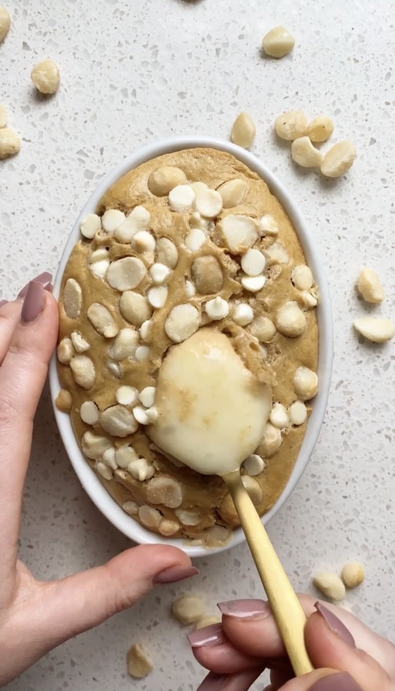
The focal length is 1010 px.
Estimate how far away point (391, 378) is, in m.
0.488
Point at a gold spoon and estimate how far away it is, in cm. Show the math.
Position in the image: (219, 447)
Edges: (185, 339), (304, 671)
Size in the image = √((304 - 185)² + (671 - 339)²) = 353 px
Physical size ≈ 14.3 cm
Distance = focal length · physical size / size in the image = 1010 · 14.3 / 353 = 40.9 cm
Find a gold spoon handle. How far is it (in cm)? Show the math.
Position in the image: (271, 577)
Edges: (233, 473), (307, 671)
Size in the image = √((307 - 233)² + (671 - 473)²) = 211 px
Physical size ≈ 8.1 cm
Distance = focal length · physical size / size in the image = 1010 · 8.1 / 211 = 38.8 cm
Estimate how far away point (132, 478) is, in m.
0.437
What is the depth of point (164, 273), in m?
0.421
